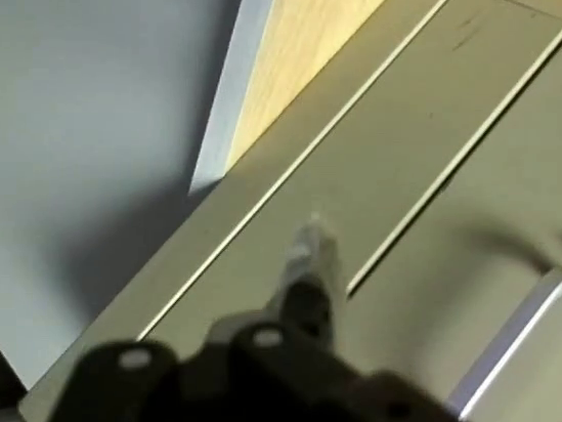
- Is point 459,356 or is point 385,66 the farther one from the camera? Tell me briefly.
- point 385,66
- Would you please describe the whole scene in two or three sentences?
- The view is tilted and shows greyish-tan panels, like cabinet or drawer fronts, separated by bright edges and dark gaps. A strip of light wood grain and a smooth grey surface are towards the upper left, and a shiny metal bar is at the lower right. The dark, blurry gripper reaches in from the bottom.
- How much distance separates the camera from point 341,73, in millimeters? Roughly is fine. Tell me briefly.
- Around 478 mm.
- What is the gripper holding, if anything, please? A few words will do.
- Nothing that can be seen.
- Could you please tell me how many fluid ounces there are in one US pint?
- There are 16 US fluid ounces in one US pint.
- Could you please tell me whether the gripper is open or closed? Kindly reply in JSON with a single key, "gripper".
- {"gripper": "closed"}
